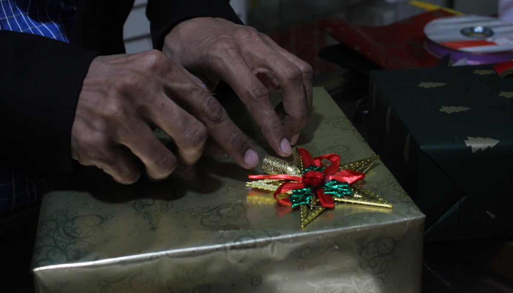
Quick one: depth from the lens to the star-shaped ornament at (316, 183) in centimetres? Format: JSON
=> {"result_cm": 51.7}
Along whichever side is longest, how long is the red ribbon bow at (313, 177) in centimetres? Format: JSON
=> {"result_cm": 10.1}
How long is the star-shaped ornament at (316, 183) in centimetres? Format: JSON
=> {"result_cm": 12.7}
